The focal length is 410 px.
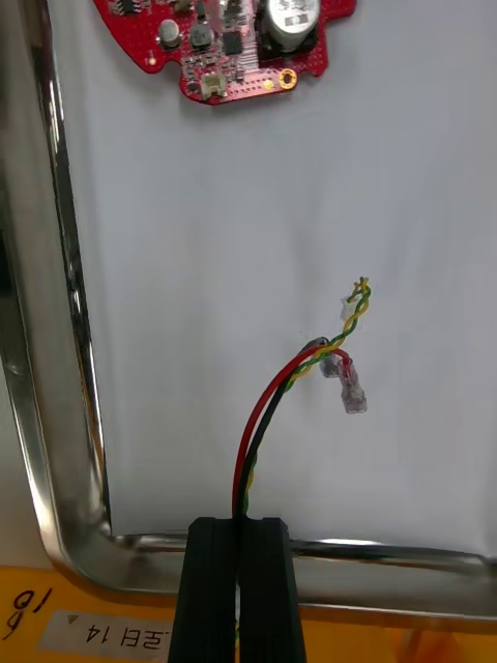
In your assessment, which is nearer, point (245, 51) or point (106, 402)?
point (245, 51)

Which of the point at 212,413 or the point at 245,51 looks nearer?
the point at 245,51

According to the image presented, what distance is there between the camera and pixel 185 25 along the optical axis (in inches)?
5.15

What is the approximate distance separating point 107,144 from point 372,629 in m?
0.269

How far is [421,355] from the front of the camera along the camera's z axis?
0.176 meters

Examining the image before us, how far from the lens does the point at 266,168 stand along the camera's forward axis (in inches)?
6.10

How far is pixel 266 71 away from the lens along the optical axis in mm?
137

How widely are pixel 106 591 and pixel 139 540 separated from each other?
27mm

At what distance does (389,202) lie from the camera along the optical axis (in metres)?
0.156

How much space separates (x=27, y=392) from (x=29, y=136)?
9.7 cm

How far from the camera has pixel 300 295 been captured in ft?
0.560

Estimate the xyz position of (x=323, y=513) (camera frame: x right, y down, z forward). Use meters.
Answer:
(0.043, 0.093, 0.207)

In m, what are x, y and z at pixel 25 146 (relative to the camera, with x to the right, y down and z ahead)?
(-0.076, -0.066, 0.144)

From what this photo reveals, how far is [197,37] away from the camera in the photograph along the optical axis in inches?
5.08

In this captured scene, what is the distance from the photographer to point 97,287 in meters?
0.177

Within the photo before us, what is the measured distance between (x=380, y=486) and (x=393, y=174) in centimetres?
14.3

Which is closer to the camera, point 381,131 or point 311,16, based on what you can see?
point 311,16

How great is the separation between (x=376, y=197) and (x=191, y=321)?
0.296 feet

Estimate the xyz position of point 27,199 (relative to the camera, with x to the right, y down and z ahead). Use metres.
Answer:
(-0.077, -0.048, 0.147)

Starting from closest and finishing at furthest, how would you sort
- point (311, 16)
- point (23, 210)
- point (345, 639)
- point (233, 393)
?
point (311, 16)
point (23, 210)
point (233, 393)
point (345, 639)

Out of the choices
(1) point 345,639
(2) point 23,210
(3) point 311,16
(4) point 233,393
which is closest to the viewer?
(3) point 311,16

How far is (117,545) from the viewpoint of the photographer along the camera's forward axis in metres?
0.213

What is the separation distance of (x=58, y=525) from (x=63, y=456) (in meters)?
0.035
